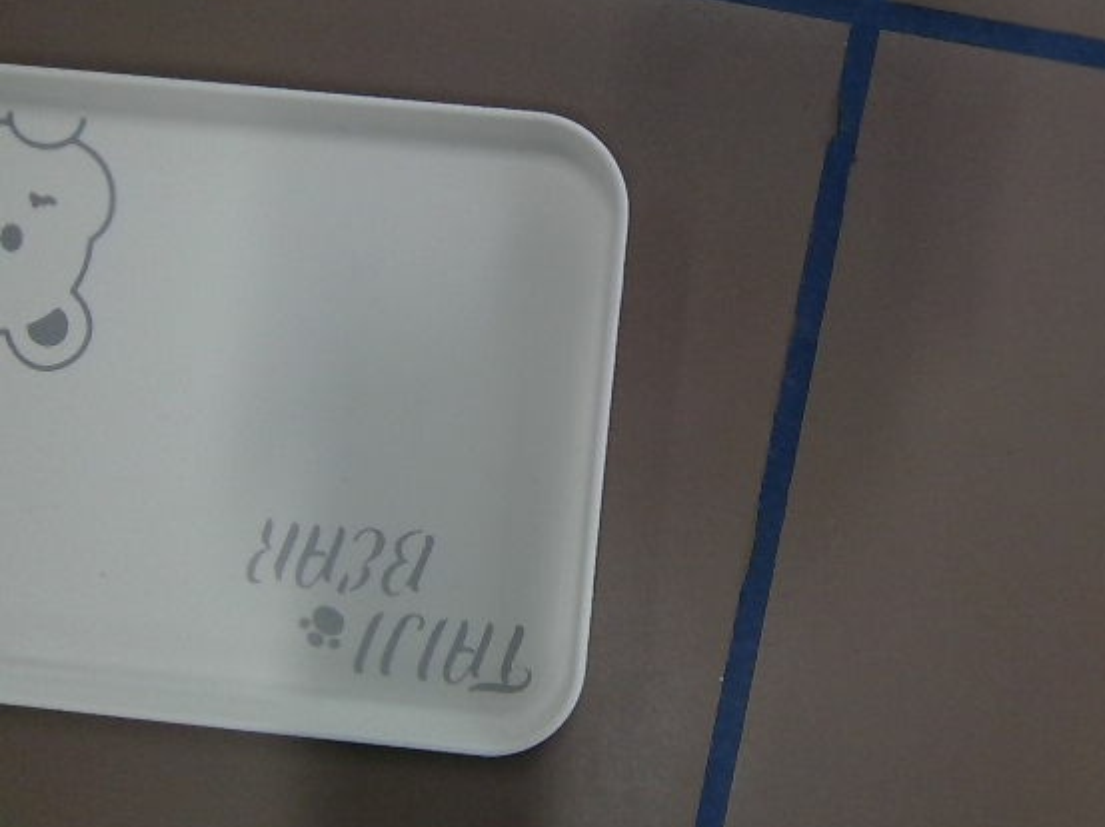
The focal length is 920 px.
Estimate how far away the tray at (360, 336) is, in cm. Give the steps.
Actual size ≈ 22.8 cm
Edges: (260, 731), (319, 93)
Apparent size = √((319 − 260)² + (731 − 93)²) = 641 px
Depth = focal length × actual size ÷ apparent size = 920 × 22.8 ÷ 641 = 32.7 cm
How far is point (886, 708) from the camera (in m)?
0.333
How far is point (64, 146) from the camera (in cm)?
32.7
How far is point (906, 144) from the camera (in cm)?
32.4
